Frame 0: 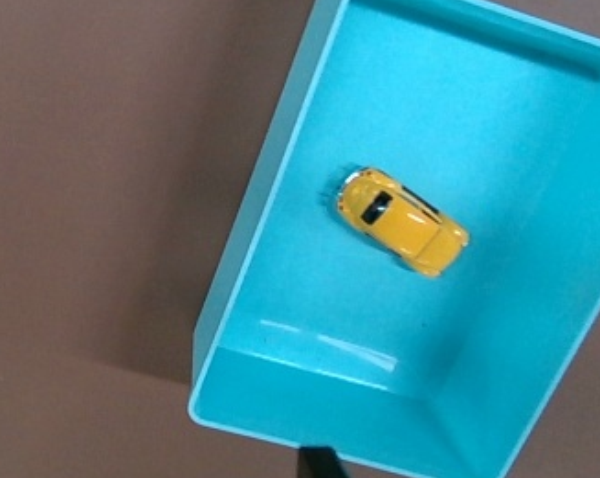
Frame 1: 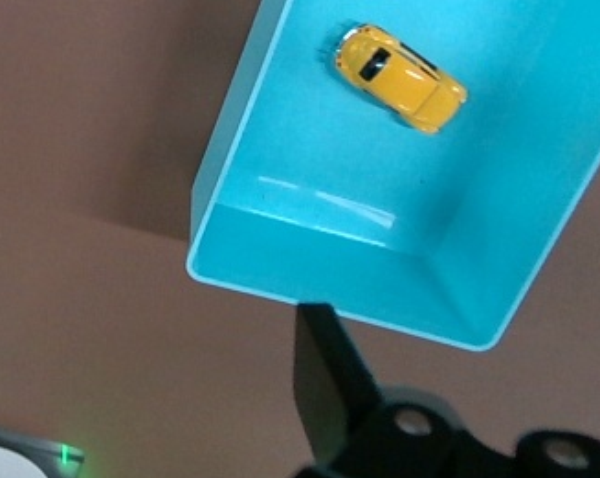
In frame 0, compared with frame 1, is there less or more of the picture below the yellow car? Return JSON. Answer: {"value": "less"}
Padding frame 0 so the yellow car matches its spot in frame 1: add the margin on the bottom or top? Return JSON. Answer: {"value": "bottom"}
